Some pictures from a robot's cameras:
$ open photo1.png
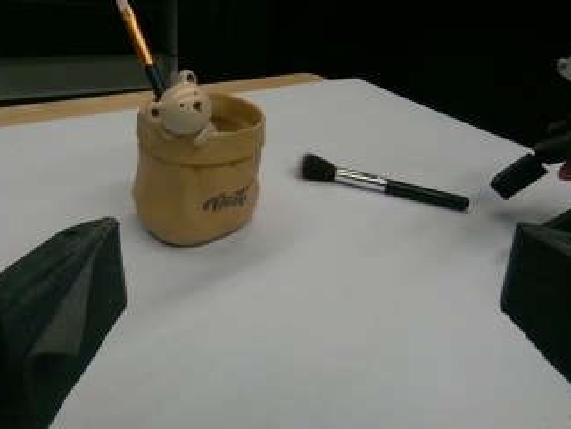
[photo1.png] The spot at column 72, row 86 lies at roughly 150.0 cm from the camera.
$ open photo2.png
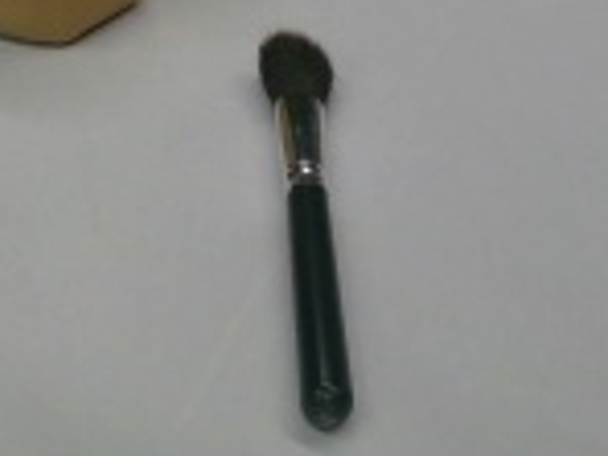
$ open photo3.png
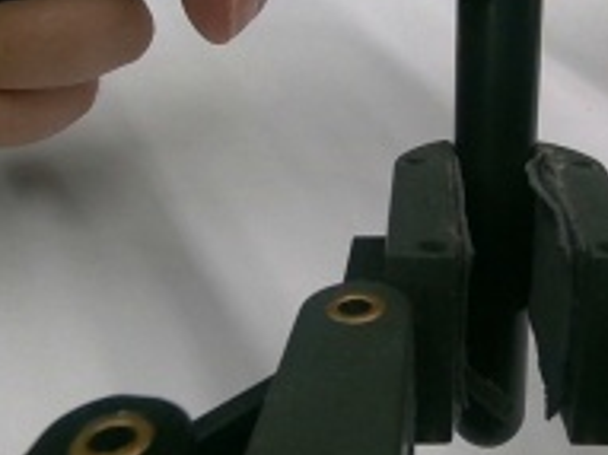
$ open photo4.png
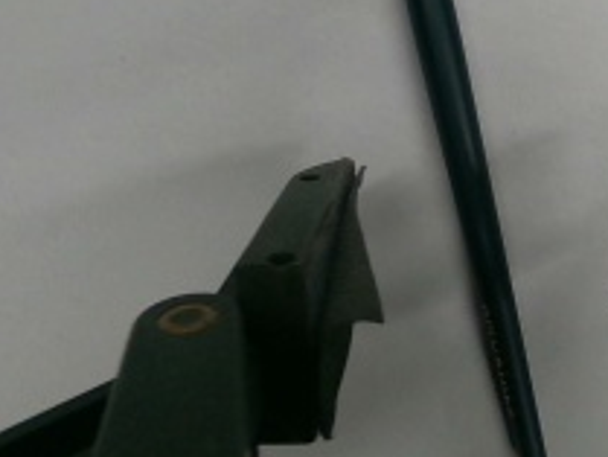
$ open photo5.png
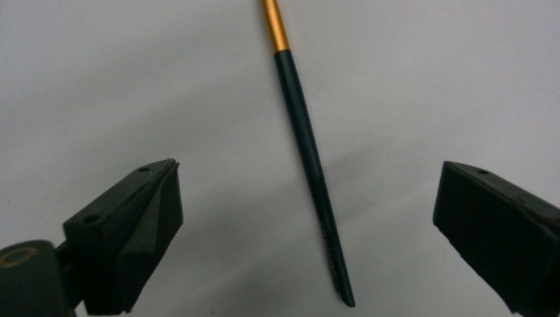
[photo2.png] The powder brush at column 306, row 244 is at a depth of 23.0 cm.
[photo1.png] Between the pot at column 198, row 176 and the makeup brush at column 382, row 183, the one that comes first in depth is the pot.
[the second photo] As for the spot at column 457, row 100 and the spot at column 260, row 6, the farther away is the spot at column 260, row 6.
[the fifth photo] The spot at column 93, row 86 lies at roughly 11.4 cm from the camera.
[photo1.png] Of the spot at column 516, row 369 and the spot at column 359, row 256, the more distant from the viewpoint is the spot at column 359, row 256.
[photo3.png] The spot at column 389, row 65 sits 23.5 cm from the camera.
